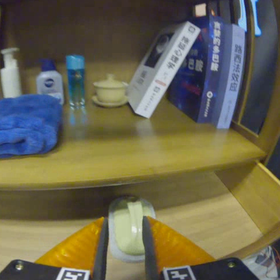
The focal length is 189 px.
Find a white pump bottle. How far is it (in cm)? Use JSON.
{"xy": [10, 73], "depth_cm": 33.7}
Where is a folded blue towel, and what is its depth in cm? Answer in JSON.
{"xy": [3, 126], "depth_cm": 21.7}
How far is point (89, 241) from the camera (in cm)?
9.9
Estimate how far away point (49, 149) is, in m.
0.256
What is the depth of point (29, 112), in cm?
24.9
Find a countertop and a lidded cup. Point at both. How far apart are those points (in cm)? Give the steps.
Countertop: at (110, 155), depth ≈ 26.1 cm
Lidded cup: at (110, 90), depth ≈ 39.6 cm
Difference in the image plane ≈ 15.8 cm
Depth difference = 39.6 - 26.1 = 13.5 cm
Distance = √(difference in the image plane² + depth difference²) = √(15.8² + 13.5²) = 20.8 cm
